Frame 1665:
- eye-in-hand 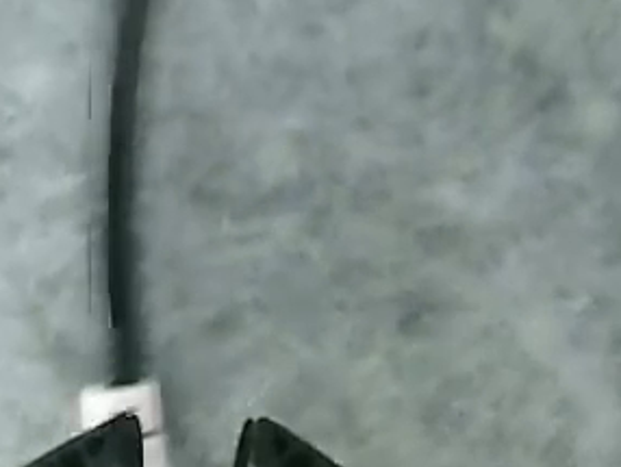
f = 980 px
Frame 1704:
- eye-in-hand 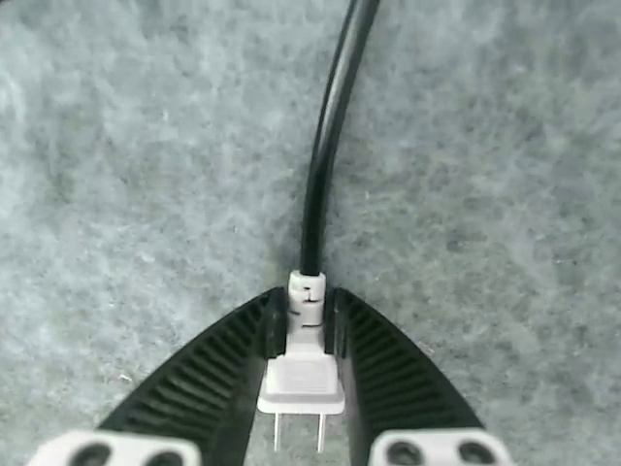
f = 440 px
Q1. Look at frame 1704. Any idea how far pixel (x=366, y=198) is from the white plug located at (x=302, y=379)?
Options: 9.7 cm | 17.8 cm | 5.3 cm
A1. 5.3 cm

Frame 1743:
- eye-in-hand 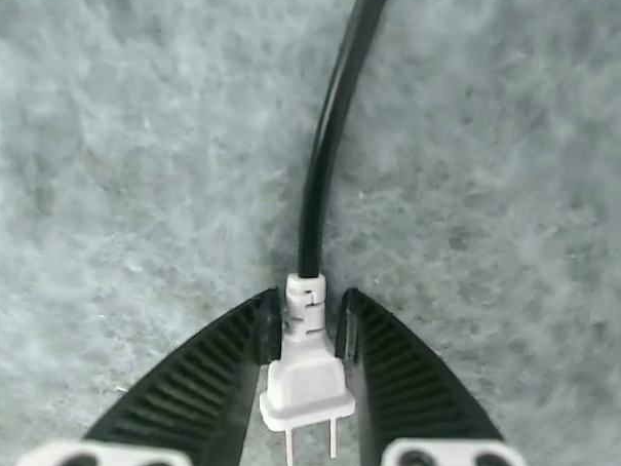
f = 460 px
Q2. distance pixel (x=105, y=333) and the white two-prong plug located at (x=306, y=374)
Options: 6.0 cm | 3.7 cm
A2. 6.0 cm

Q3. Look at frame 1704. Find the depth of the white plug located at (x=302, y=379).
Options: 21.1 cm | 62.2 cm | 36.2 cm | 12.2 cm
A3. 12.2 cm

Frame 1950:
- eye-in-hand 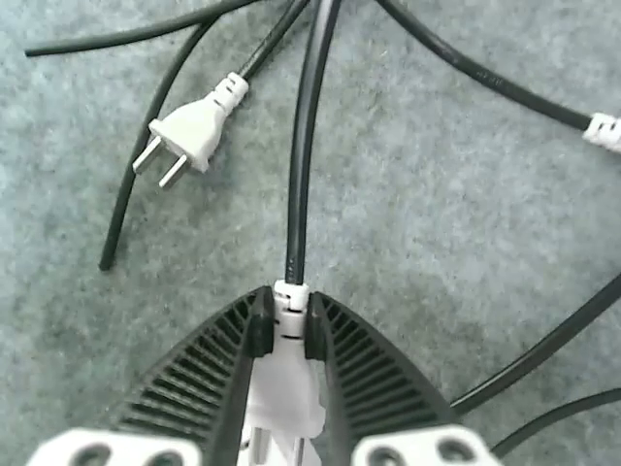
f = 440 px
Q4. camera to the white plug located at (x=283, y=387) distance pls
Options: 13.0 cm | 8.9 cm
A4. 13.0 cm

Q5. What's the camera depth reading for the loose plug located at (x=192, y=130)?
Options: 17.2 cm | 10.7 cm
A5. 17.2 cm

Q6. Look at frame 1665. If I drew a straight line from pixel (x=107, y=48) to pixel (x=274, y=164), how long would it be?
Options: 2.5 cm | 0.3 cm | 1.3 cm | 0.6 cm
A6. 2.5 cm

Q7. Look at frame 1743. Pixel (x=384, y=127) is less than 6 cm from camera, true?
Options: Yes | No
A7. No

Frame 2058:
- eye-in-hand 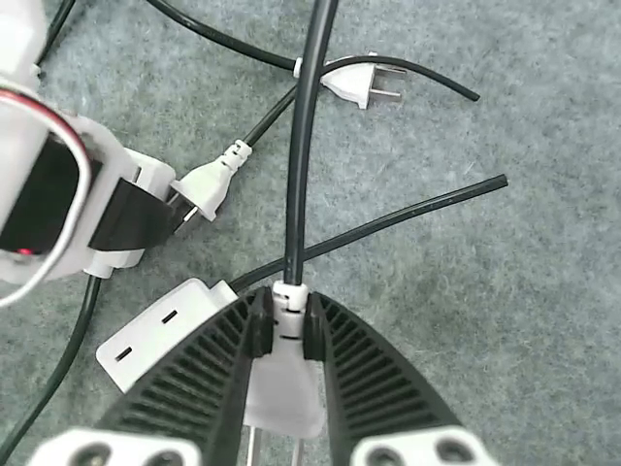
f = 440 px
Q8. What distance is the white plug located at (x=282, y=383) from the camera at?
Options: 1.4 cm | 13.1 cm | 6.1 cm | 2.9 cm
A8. 13.1 cm

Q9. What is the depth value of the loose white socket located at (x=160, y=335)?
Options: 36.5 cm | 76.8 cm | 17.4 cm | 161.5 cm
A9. 17.4 cm

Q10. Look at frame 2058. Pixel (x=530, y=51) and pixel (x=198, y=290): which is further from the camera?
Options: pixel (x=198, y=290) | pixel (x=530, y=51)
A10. pixel (x=530, y=51)

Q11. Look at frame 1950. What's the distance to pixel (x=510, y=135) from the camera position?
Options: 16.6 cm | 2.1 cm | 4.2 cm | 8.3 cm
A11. 16.6 cm

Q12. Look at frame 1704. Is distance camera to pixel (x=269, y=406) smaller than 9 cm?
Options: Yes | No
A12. No

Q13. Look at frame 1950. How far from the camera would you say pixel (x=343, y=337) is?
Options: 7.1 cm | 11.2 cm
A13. 11.2 cm

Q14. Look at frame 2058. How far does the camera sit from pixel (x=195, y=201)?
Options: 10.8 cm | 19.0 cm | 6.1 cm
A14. 19.0 cm

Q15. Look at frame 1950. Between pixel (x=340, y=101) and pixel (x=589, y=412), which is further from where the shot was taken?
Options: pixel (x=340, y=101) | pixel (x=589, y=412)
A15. pixel (x=340, y=101)

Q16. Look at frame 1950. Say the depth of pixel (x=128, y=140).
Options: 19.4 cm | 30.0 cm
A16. 19.4 cm

